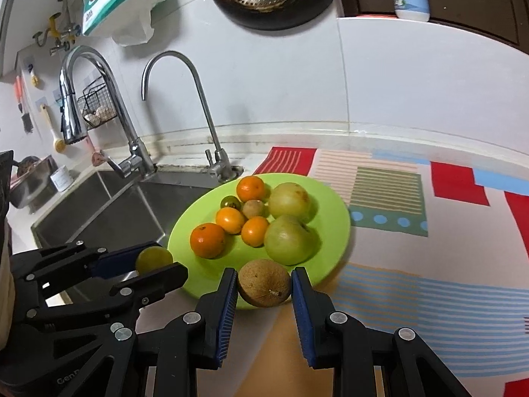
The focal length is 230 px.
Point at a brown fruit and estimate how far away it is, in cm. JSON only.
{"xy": [264, 283], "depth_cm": 10.3}
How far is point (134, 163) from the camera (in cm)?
51.7
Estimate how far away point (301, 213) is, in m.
0.256
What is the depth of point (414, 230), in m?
0.236
